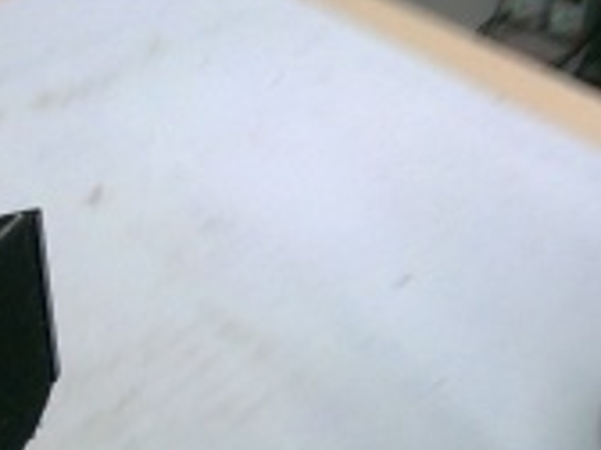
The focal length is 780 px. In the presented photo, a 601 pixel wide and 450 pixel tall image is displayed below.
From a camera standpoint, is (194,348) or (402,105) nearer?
(194,348)

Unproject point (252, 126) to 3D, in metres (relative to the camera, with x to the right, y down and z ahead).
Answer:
(-0.031, -0.062, 0.491)

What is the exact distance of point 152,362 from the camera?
35.5 cm

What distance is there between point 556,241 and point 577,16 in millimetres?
1529

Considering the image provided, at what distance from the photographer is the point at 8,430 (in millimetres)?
85

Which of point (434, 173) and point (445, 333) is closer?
point (445, 333)

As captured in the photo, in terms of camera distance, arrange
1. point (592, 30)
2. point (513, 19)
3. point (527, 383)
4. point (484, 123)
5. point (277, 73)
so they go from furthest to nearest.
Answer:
point (513, 19) > point (592, 30) > point (277, 73) > point (484, 123) > point (527, 383)

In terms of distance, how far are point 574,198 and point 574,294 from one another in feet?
0.237

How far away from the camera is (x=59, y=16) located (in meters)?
0.632

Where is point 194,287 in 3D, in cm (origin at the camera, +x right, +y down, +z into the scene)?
(-5.3, 3.1, 38.9)

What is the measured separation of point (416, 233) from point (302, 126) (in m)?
0.119

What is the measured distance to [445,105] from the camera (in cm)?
49.4

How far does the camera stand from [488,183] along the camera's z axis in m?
0.434

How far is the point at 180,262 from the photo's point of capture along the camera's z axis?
403mm

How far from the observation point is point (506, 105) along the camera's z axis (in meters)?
0.490

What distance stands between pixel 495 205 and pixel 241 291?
0.144 meters

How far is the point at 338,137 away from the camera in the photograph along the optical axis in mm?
475

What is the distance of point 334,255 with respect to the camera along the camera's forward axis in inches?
15.73

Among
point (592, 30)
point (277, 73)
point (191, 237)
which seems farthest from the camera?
point (592, 30)

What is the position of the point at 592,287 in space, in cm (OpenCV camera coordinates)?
(13.8, 2.9, 37.3)

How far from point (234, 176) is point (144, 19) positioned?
228mm

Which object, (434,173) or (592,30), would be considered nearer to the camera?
(434,173)

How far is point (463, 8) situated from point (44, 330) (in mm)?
2042
